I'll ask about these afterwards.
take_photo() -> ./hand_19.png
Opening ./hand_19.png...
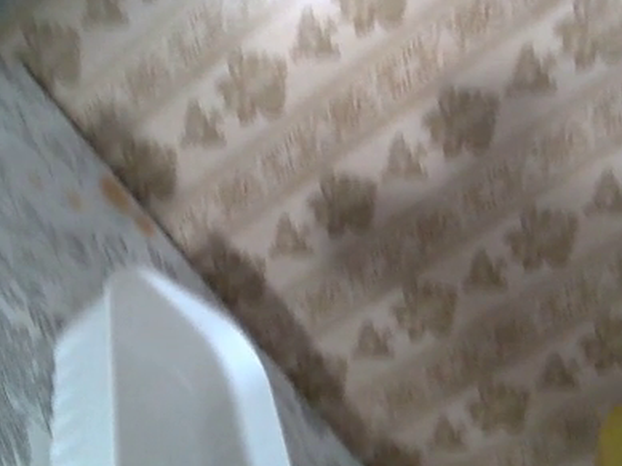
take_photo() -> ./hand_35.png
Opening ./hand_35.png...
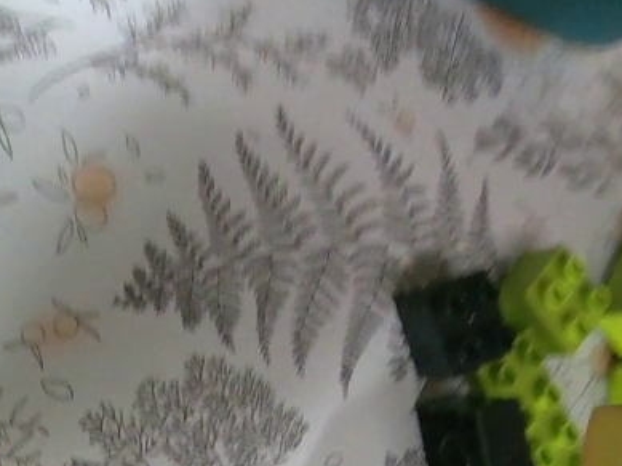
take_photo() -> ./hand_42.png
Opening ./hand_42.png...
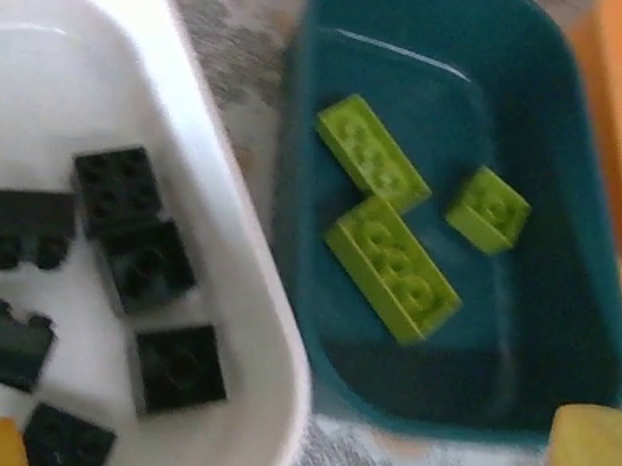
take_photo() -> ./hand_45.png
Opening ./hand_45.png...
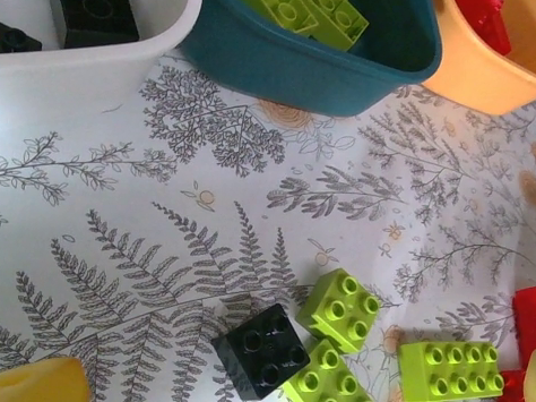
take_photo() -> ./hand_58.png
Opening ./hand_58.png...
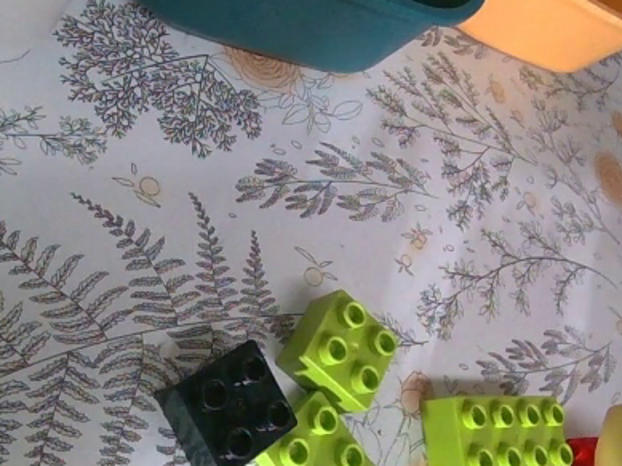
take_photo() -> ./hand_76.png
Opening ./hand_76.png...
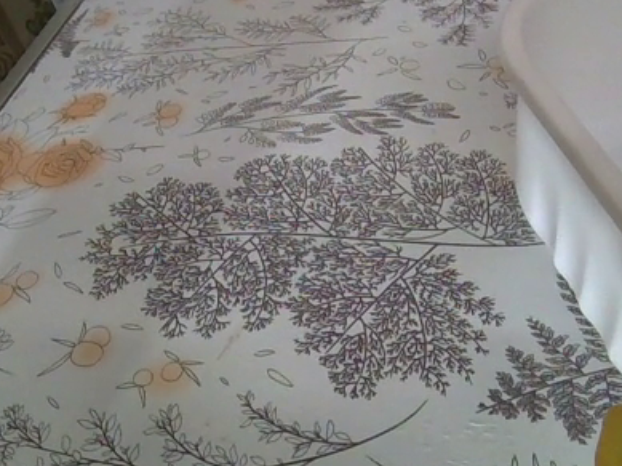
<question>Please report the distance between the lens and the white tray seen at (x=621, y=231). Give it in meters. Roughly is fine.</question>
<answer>approx. 0.11 metres</answer>
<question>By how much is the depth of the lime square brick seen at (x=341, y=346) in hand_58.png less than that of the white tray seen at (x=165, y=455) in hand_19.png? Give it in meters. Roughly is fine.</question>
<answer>0.20 metres</answer>
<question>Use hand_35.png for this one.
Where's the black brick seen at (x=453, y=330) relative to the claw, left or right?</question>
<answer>right</answer>
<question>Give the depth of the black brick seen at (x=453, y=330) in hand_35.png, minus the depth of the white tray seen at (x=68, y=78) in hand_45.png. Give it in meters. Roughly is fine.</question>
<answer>0.05 metres</answer>
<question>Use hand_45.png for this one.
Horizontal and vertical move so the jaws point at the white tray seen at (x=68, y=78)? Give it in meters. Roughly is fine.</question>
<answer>left 0.09 metres; up 0.05 metres</answer>
